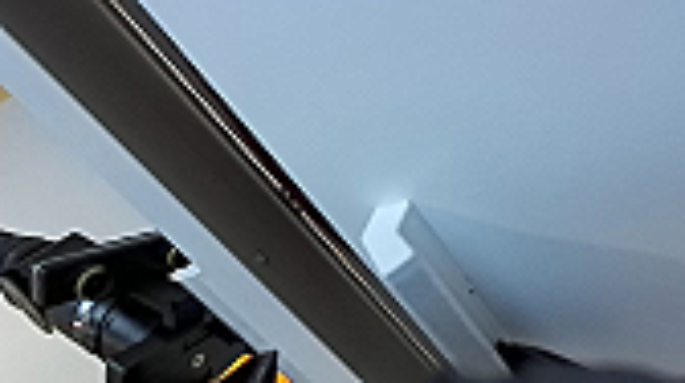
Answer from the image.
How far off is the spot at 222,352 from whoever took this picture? about 227 mm
